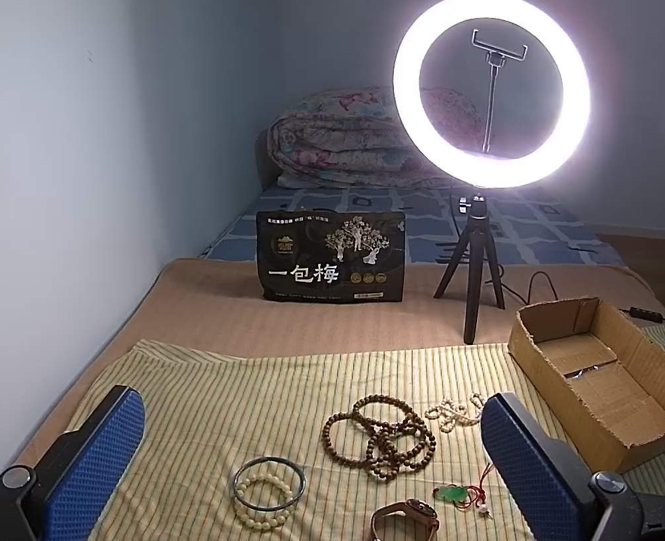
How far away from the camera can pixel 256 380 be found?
495mm

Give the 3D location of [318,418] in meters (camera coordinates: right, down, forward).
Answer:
(-0.014, 0.165, 0.438)

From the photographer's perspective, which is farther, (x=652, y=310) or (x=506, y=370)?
(x=652, y=310)

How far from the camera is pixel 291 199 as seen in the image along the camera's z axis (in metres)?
1.234

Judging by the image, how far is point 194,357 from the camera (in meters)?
0.531

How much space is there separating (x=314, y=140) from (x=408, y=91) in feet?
2.692

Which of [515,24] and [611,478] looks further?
[515,24]

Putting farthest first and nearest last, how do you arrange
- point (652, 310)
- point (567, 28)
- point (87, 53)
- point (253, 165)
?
point (567, 28)
point (253, 165)
point (652, 310)
point (87, 53)

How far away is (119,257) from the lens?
2.005 ft

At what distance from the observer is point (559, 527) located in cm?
6.2

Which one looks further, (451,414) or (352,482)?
(451,414)

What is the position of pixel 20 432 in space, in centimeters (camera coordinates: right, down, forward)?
(-38.3, 20.1, 36.9)

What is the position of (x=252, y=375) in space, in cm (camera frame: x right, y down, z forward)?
(-10.1, 13.3, 50.3)

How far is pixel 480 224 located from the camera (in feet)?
1.792

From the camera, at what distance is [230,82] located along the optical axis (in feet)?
3.390

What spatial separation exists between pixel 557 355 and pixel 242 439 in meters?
0.418

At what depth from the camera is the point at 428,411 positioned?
0.436 m

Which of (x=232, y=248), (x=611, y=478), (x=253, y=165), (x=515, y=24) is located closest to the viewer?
(x=611, y=478)

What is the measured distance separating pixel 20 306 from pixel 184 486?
296 millimetres

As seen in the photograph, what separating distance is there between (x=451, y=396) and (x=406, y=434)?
8.2cm

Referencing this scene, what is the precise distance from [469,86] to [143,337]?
1.581 m

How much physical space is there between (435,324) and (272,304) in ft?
0.864

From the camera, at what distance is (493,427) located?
0.325 ft
